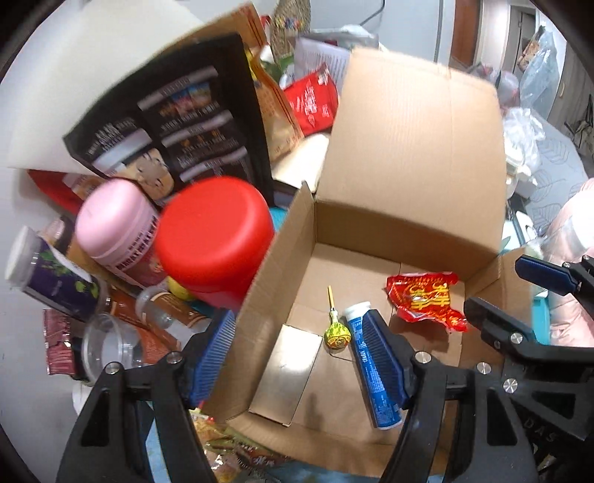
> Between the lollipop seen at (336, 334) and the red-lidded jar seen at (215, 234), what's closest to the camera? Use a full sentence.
From the camera's viewpoint, the closer of the lollipop seen at (336, 334) and the red-lidded jar seen at (215, 234) is the red-lidded jar.
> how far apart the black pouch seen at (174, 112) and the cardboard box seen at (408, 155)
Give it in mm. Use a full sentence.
The estimated distance from the cardboard box seen at (408, 155) to the black pouch seen at (174, 112) is 248 millimeters.
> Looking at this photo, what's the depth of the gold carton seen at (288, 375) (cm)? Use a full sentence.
The camera is separated from the gold carton seen at (288, 375) by 20.0 centimeters.
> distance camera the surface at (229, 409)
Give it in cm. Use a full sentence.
From the viewpoint of this photo, the surface at (229, 409) is 14.7 centimeters away.
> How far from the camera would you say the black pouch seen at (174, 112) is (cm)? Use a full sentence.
Seen from the camera, the black pouch seen at (174, 112) lies at a depth of 17.0 centimeters.
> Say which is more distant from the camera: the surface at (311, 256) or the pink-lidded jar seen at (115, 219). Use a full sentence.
For the surface at (311, 256) versus the pink-lidded jar seen at (115, 219), the deeper object is the surface at (311, 256).
